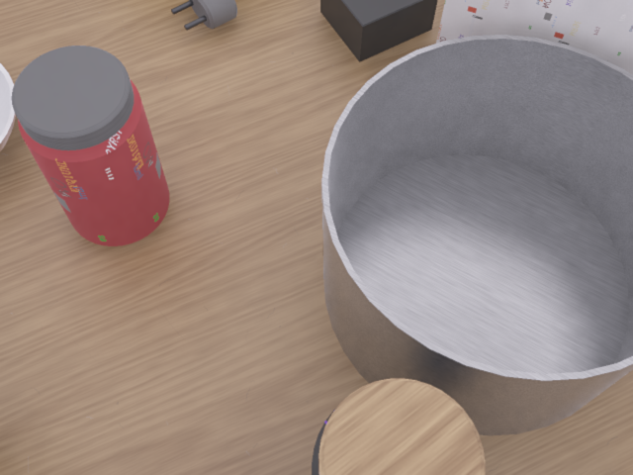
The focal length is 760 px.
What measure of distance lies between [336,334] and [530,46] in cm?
20.1

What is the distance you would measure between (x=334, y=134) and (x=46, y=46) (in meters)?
0.288

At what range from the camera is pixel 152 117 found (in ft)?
1.776

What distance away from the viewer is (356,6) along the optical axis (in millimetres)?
541

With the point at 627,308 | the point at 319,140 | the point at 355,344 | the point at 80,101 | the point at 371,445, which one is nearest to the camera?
the point at 371,445

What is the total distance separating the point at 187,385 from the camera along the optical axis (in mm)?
451

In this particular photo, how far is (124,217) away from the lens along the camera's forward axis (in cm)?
45.9

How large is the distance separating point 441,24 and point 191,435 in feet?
0.936

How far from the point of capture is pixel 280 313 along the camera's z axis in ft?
1.551

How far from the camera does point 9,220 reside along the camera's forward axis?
501mm

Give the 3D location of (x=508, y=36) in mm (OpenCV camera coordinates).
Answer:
(108, -113, 428)

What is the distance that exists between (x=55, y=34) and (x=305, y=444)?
36.0 centimetres

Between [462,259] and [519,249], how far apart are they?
0.038 m

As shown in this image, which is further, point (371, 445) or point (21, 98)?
point (21, 98)

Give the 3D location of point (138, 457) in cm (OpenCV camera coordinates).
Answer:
(-10.0, 12.4, 43.1)

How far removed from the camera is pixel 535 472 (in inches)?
16.91

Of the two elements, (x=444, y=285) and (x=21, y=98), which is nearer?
(x=21, y=98)

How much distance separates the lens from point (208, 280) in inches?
19.00

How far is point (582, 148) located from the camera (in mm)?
477

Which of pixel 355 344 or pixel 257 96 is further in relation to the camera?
pixel 257 96

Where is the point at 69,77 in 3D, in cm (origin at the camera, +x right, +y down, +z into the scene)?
(-13.0, -8.4, 40.2)

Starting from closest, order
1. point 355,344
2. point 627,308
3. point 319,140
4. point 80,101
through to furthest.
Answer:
point 80,101 → point 355,344 → point 627,308 → point 319,140

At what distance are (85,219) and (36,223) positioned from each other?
6.3 centimetres
